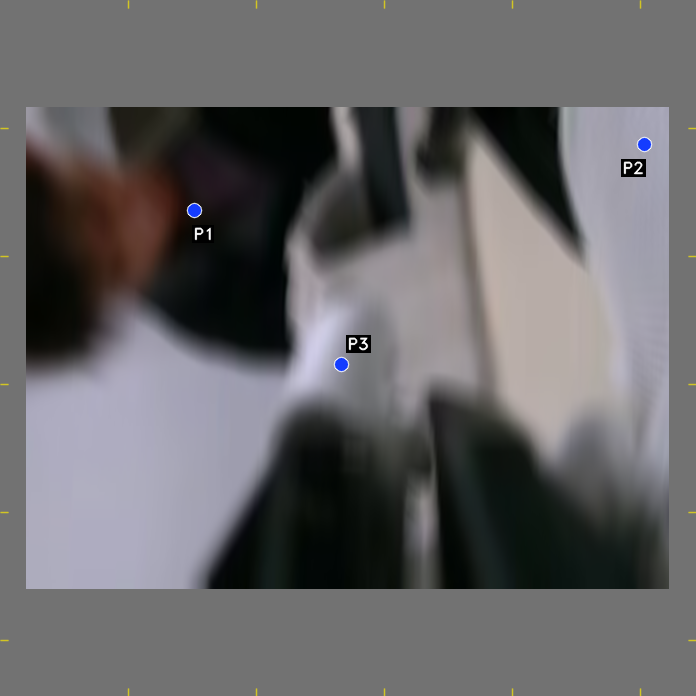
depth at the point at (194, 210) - 89.3 cm
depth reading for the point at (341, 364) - 9.8 cm
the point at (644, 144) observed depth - 8.1 cm
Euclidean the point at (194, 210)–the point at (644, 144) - 85.1 cm
